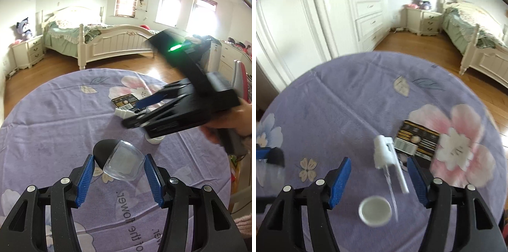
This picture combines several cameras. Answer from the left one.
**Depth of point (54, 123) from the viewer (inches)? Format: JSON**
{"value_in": 8.0}

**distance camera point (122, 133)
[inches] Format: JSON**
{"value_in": 8.5}

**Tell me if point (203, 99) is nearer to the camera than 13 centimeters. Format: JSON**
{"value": true}

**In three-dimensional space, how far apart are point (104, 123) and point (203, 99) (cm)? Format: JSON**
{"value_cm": 17.3}

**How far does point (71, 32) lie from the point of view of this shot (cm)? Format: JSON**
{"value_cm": 110.0}

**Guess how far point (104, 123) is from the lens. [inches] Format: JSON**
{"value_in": 8.8}

